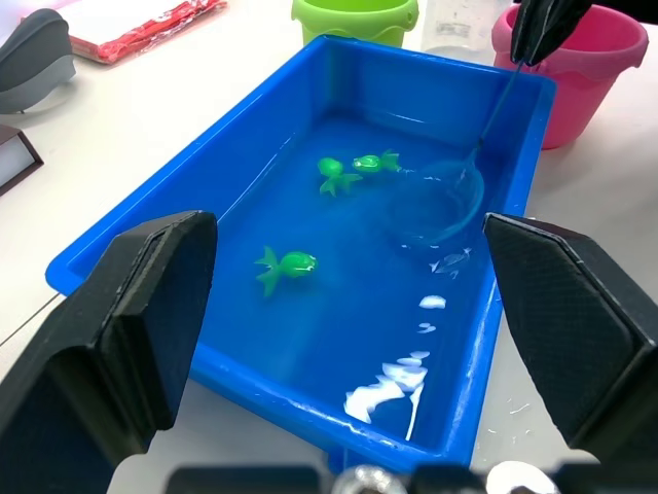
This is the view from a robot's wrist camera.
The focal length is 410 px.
### Less than 20 centimetres from the camera: is that where the spot at (590,187) is? (yes/no)
No.

### the spot at (137,28) further from lens than the spot at (132,394)
(yes/no)
Yes.

### Depth of the spot at (539,284) from the viewer? A rough figure will do. Say it as you would aloud.
Eight centimetres.

### So how far away from us is the spot at (597,324) in this picture? A rough figure will do. Say it as you would aloud.
Six centimetres.

### Is the spot at (316,312) more distant from the camera than 60 centimetres? (yes/no)
No.

### Q: distance between the spot at (590,187) and the spot at (316,312)? A rough figure will do. Say it as you would aloud.
Twenty-five centimetres.

### How much distance separates the camera from the spot at (471,388)? A rough figure will do. Say it as you would aloud.
Fifteen centimetres.

